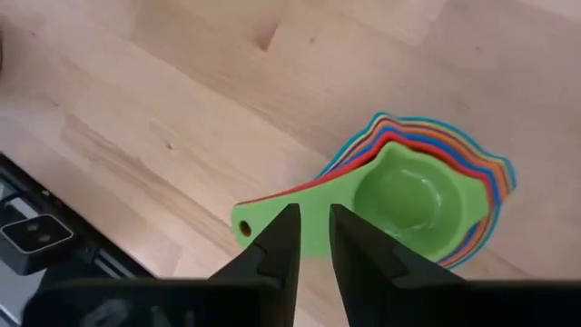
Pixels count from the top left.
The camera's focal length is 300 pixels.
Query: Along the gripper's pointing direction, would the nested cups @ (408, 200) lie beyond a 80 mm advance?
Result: no
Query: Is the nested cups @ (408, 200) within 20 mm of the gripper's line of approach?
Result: no
